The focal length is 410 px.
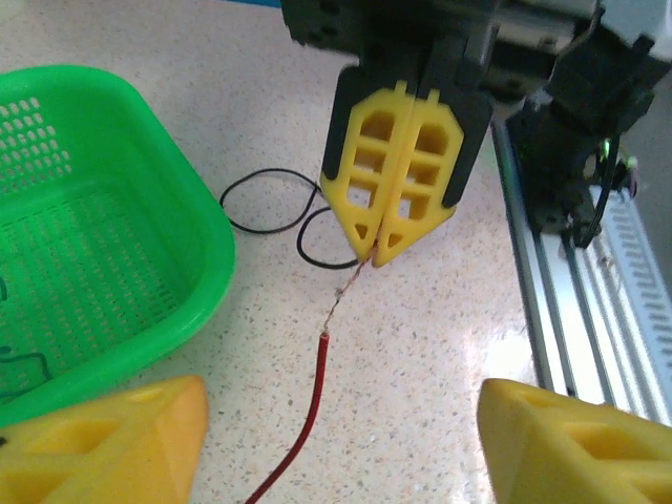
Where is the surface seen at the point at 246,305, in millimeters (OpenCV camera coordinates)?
(-72, 43, 329)

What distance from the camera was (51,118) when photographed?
328 millimetres

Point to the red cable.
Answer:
[318,380]

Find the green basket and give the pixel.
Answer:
(200, 263)

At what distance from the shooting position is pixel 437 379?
0.310 m

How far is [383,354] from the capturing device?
0.317 metres

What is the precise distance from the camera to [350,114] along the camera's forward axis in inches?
5.34

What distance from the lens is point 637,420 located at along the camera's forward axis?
0.070 meters

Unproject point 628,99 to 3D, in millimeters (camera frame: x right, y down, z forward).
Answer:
(242, -126, 335)

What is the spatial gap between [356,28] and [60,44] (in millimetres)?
524

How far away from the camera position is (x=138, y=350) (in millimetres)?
206

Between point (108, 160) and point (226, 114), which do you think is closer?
point (108, 160)

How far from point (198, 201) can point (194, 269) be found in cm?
6.2

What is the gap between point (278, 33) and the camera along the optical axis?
1.811 ft

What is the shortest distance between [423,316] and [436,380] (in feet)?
0.173

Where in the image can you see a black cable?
(275, 169)

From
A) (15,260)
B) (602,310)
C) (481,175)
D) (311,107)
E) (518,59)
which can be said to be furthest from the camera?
(311,107)

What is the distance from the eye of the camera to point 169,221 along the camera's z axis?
30.9 cm

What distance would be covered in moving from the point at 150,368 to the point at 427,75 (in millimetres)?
271

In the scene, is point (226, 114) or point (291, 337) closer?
point (291, 337)
